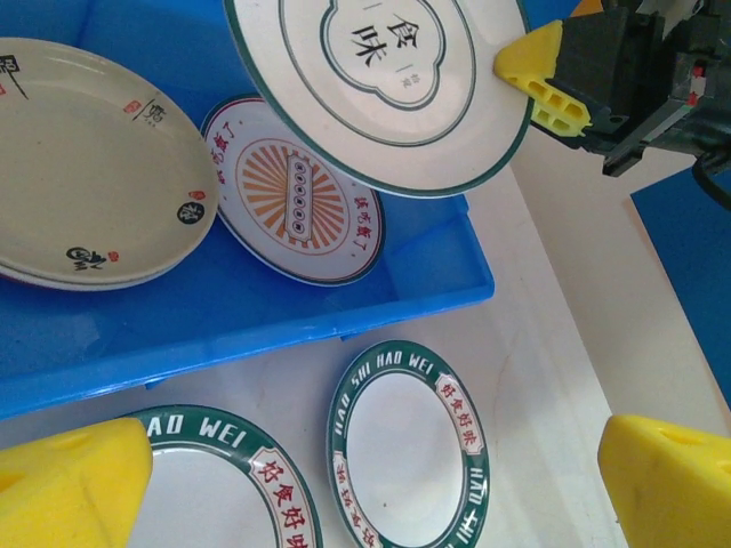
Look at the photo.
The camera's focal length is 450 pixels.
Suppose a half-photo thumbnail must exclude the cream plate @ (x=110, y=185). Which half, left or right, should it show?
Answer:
right
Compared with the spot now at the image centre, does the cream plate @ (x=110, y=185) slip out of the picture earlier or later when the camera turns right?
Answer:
earlier
